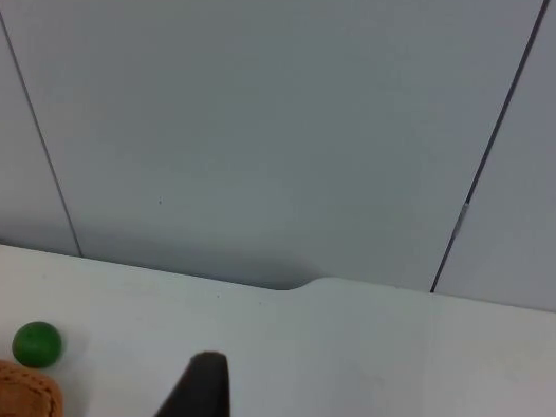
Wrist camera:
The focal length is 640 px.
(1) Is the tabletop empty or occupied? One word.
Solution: Occupied
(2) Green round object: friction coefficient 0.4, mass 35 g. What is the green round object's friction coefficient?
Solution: It is 0.4
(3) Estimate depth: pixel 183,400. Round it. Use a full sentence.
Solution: In camera coordinates, pixel 183,400 has a depth of 4 inches.
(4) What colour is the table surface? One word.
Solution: White
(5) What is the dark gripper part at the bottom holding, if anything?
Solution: It doesn't appear to be holding anything.
